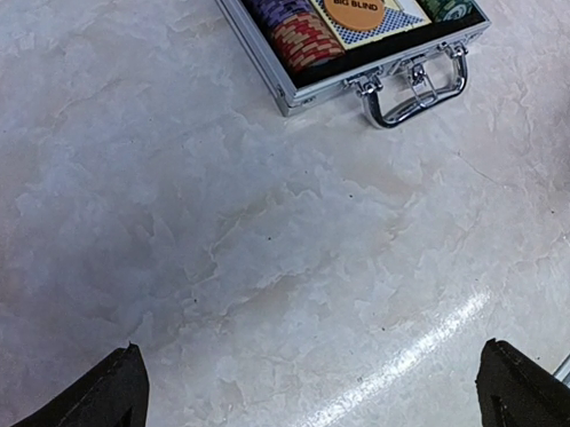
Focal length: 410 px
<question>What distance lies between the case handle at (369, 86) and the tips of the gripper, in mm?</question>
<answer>approximately 211 millimeters</answer>
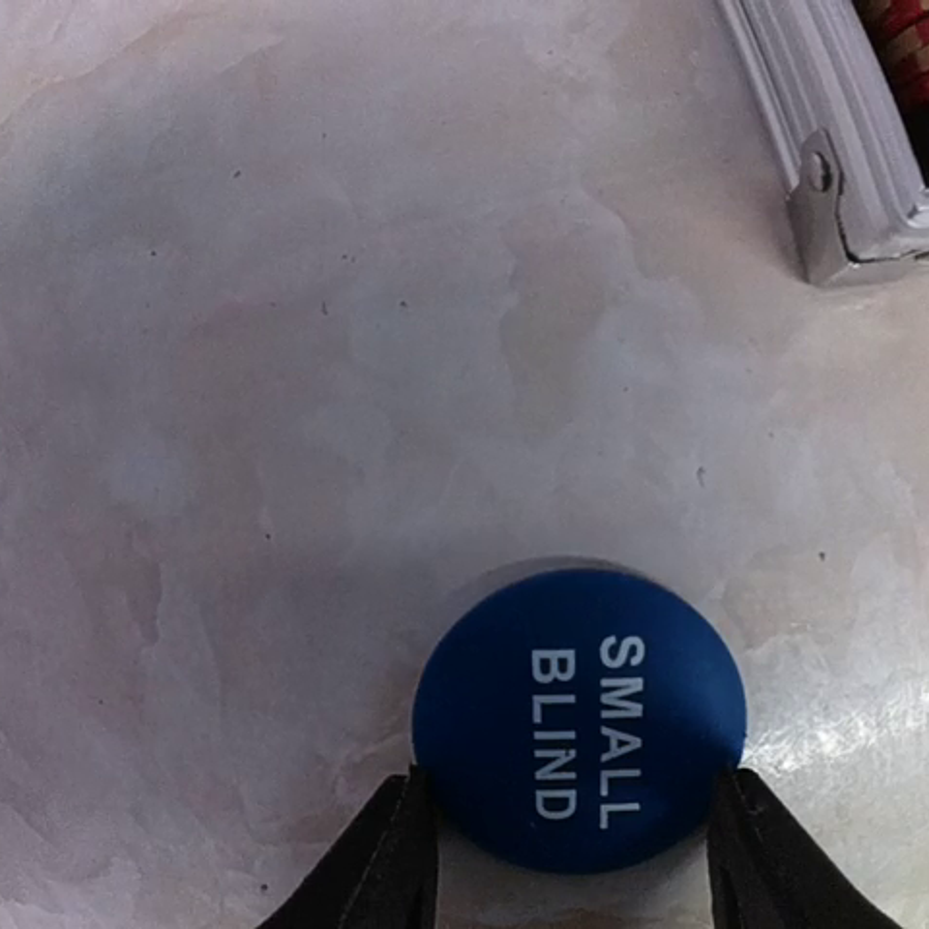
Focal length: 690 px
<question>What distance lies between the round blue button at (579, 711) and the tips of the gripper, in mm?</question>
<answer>approximately 17 millimeters</answer>
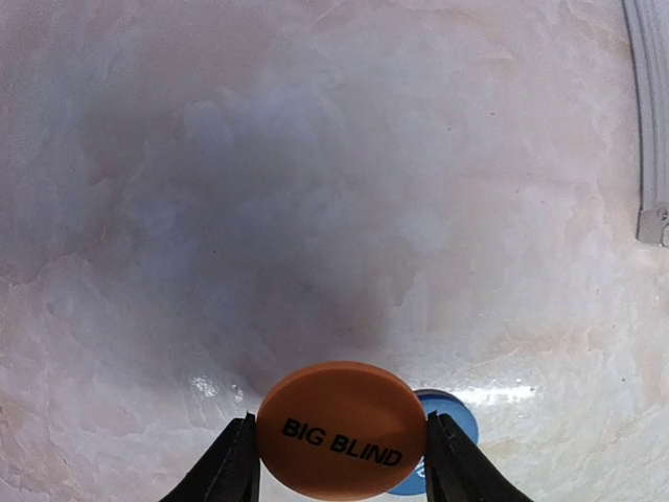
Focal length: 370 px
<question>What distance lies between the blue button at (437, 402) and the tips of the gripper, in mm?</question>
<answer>approximately 50 millimeters</answer>
